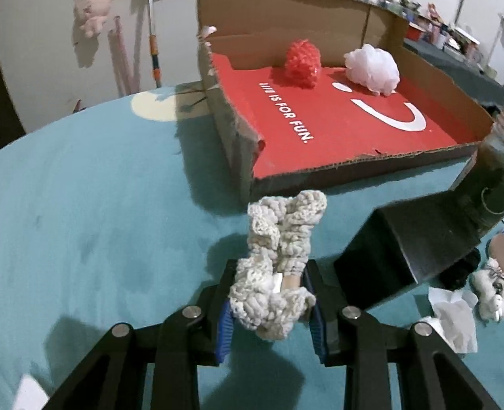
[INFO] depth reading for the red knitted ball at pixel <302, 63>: 27 centimetres.
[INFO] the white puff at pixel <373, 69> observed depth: 29 centimetres.
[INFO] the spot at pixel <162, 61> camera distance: 103 centimetres.
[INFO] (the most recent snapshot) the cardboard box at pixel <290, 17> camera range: 28 centimetres.
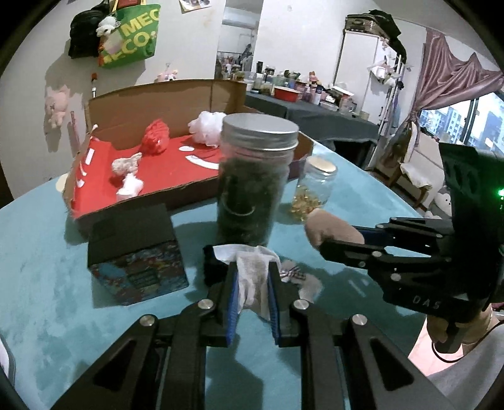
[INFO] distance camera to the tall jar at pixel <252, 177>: 13 centimetres.
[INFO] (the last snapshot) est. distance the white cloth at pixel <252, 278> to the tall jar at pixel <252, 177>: 7 centimetres.
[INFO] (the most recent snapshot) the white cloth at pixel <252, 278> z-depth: 11 centimetres.
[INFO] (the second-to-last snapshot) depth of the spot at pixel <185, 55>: 104 centimetres.
